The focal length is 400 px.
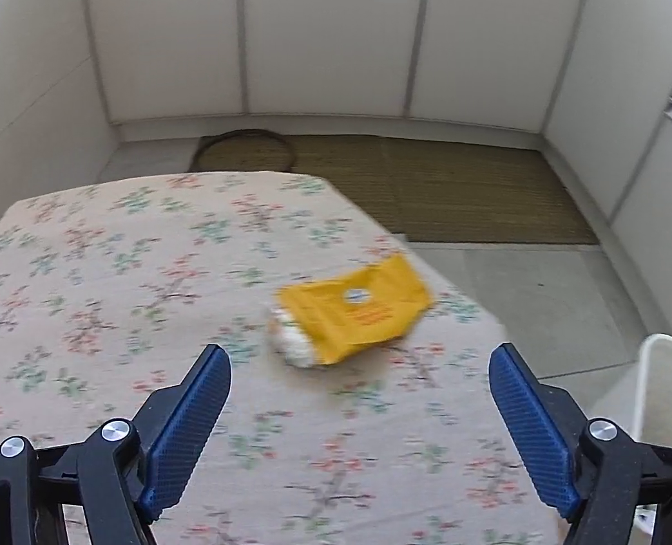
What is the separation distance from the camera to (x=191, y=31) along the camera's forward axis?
743 millimetres

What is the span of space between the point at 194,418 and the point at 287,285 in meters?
0.268

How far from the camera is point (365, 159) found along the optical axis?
3.124 feet

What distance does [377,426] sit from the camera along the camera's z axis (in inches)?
10.80

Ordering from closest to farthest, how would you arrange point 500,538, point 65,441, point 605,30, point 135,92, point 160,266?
point 500,538
point 65,441
point 160,266
point 605,30
point 135,92

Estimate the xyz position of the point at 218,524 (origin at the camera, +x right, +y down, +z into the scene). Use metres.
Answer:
(-0.081, 0.170, 0.220)

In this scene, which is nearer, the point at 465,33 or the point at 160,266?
the point at 160,266

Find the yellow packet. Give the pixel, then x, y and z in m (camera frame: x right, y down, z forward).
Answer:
[362, 308], at (0.022, 0.030, 0.330)

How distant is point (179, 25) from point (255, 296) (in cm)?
75.2

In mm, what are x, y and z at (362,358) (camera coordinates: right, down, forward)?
(21, 68, 312)

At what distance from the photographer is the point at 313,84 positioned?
2.858 ft

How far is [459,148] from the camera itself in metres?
1.014

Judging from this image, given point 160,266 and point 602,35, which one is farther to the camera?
point 602,35

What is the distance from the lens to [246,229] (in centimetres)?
39.1

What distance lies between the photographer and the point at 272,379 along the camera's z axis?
11.69 inches

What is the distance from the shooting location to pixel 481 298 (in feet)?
2.258

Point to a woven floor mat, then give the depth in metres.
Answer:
[459, 188], 0.897 metres

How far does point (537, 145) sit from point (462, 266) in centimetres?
57.0

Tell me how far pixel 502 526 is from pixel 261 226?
34.4cm

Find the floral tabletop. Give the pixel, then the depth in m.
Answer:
(39, 343), 0.291 m
